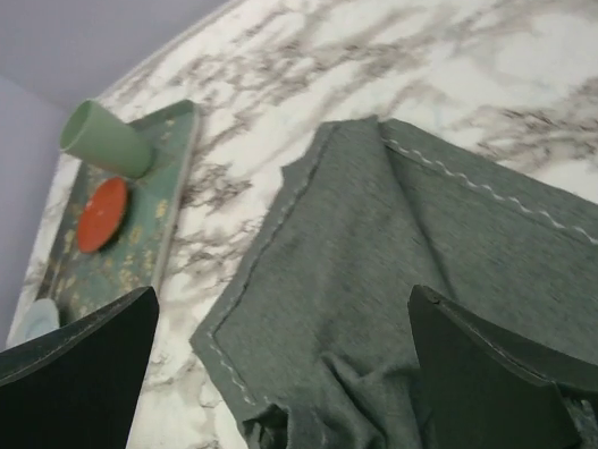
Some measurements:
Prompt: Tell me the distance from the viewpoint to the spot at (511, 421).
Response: Close to 78 millimetres.

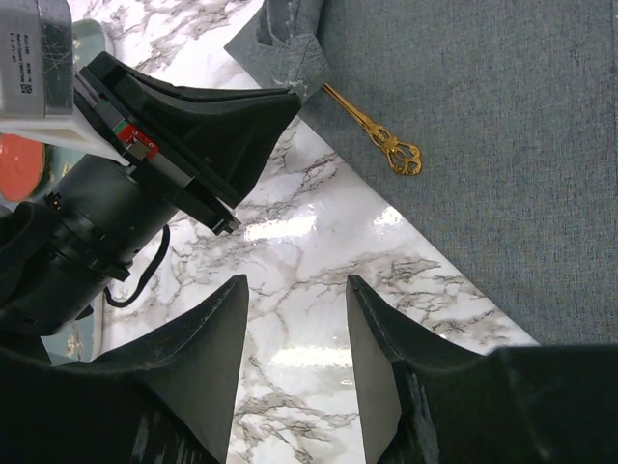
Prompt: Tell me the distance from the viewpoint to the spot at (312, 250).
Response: Close to 352 millimetres.

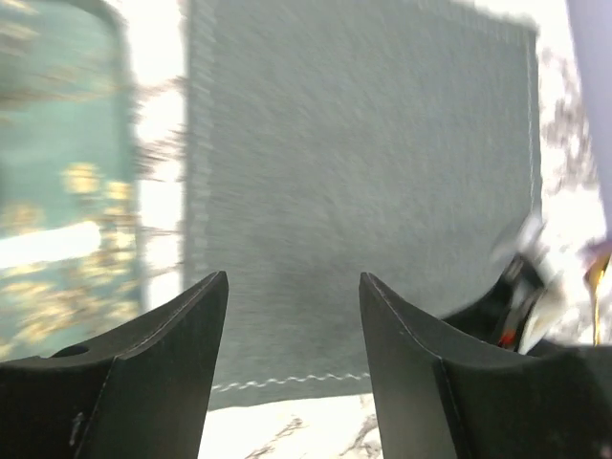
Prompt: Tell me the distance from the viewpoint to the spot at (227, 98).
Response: Close to 366 millimetres.

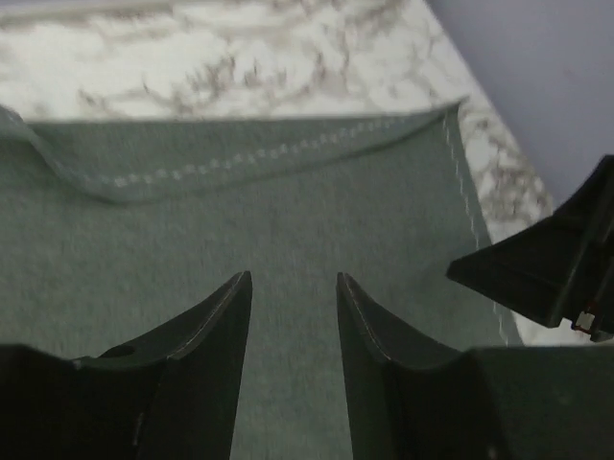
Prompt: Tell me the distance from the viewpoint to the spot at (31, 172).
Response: Close to 288 millimetres.

